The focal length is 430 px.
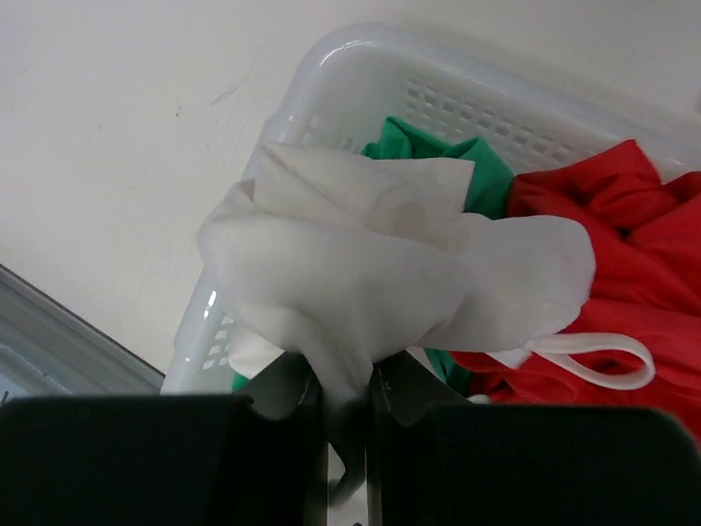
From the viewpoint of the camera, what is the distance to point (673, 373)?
0.171 metres

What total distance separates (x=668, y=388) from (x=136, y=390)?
380 mm

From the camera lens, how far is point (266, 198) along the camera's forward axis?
100 millimetres

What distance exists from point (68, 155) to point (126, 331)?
0.162 metres

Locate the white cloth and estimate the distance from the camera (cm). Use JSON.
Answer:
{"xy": [372, 274], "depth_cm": 9.1}

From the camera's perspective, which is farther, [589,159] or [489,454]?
[589,159]

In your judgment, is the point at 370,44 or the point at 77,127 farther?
the point at 77,127

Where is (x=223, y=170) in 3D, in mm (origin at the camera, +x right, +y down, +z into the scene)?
(-102, -78, 339)

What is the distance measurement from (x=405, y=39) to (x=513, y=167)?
96 mm

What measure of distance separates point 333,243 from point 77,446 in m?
0.061

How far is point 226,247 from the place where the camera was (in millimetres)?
91

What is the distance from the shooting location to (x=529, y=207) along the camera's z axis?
0.695ft

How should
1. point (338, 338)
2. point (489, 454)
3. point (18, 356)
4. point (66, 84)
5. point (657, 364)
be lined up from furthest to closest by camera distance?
point (18, 356), point (66, 84), point (657, 364), point (338, 338), point (489, 454)

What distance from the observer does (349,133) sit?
0.255m

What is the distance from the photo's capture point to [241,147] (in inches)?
13.18

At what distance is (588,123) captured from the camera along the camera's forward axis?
0.622 feet

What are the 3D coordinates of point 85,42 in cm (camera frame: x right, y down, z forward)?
(-22.4, -19.0, 35.6)

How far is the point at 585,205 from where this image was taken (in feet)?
0.646
